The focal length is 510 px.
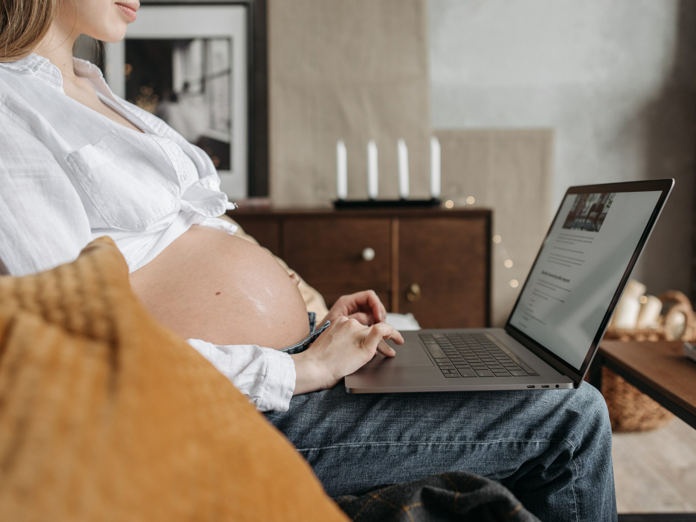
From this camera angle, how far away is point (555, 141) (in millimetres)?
2368

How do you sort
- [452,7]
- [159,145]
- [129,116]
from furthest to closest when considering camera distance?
[452,7] → [129,116] → [159,145]

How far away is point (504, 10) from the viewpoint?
2.30m

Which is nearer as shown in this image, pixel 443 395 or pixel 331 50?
pixel 443 395

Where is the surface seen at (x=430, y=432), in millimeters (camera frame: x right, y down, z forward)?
(104, 214, 641)

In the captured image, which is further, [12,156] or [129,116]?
[129,116]

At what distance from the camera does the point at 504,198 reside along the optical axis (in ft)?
7.39

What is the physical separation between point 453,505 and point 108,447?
361 mm

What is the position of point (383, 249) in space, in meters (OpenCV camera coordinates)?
(0.13, -0.04, 1.85)

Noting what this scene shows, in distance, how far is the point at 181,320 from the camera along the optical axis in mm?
704

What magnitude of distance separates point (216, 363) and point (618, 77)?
2.41 m

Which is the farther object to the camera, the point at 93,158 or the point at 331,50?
the point at 331,50

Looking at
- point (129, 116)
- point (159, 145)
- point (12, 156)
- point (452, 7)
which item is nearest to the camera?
point (12, 156)

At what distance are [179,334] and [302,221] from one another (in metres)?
1.15

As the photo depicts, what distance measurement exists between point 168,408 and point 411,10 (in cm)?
209

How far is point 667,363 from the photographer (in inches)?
35.5

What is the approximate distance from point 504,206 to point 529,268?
31 centimetres

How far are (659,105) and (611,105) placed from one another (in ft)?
0.74

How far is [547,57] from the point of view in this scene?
2326mm

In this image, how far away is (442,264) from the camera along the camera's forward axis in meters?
1.85

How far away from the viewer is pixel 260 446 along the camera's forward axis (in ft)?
1.12

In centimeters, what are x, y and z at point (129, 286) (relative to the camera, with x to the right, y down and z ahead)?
(-15, 2, 35)

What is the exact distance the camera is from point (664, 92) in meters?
2.34
